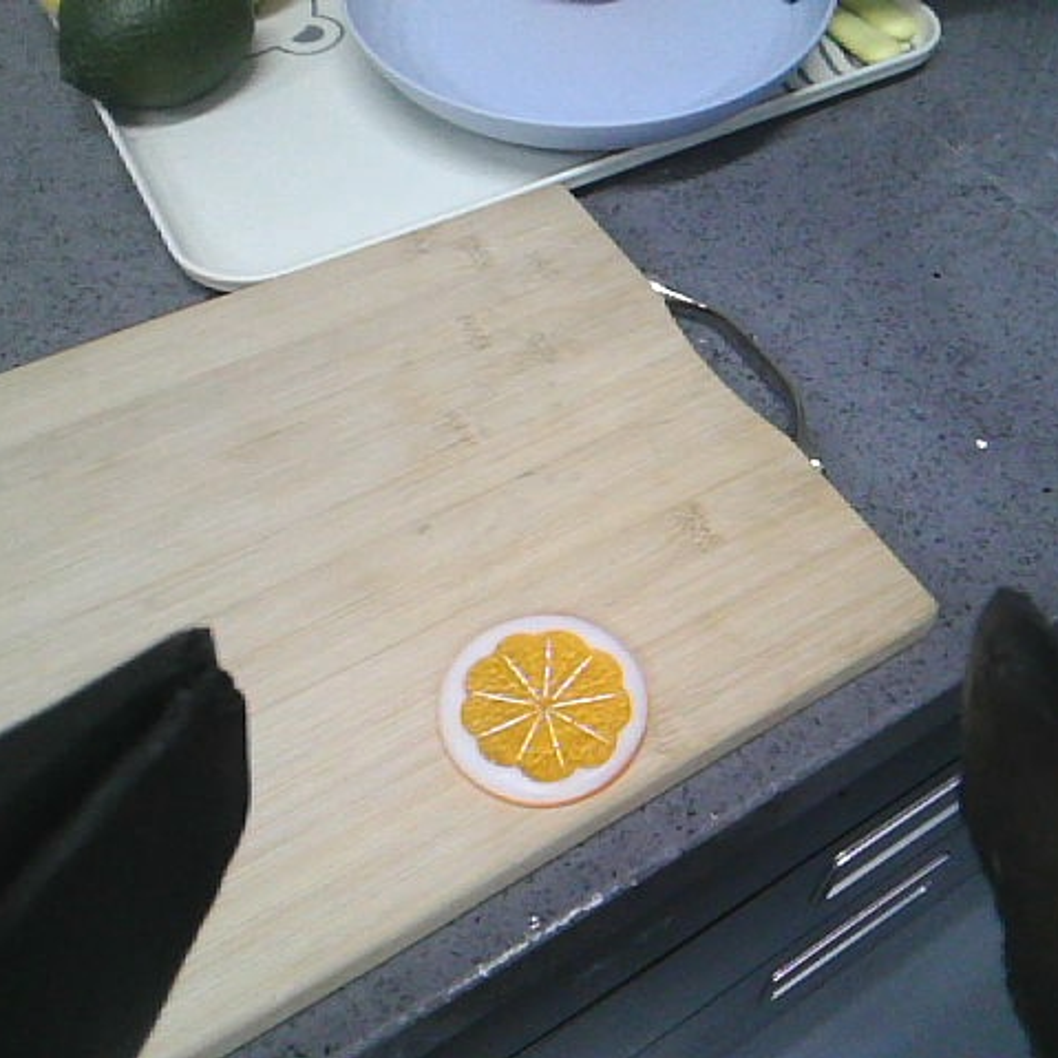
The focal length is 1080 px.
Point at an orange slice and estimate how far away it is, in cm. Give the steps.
Pixel: (544, 705)
Edge pixels: (438, 712), (646, 712)
Apparent size = 646 − 438 = 208 px
True size ≈ 5.8 cm
Depth = focal length × true size ÷ apparent size = 1080 × 5.8 ÷ 208 = 30.1 cm
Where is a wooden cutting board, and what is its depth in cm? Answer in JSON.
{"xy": [365, 509], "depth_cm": 34.7}
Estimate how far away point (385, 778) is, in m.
0.29
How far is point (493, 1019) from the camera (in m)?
0.30
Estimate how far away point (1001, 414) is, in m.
0.40
